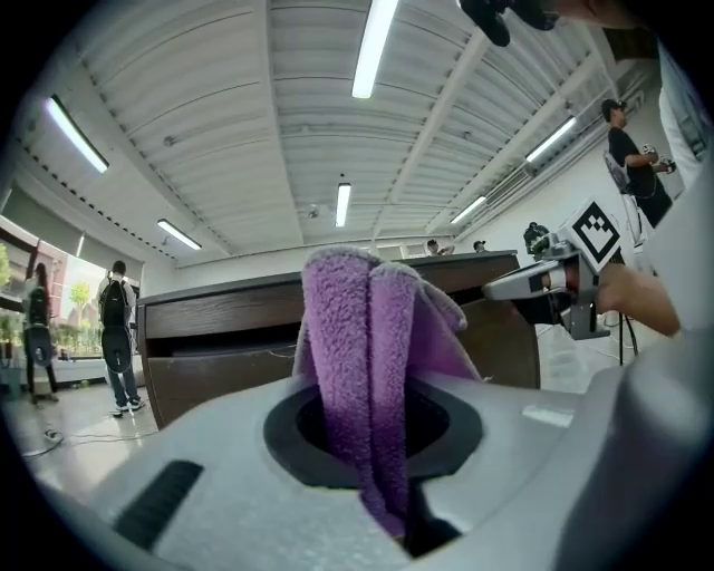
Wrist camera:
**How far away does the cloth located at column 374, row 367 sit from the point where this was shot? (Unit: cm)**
Around 7.3 cm.

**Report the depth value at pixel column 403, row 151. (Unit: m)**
Around 2.168 m.

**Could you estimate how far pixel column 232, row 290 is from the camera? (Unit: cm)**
Around 19.1 cm.

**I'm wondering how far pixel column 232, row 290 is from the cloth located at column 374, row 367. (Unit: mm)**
Around 215 mm.

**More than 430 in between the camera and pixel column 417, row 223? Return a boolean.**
False

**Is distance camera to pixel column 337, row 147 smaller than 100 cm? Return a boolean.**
False

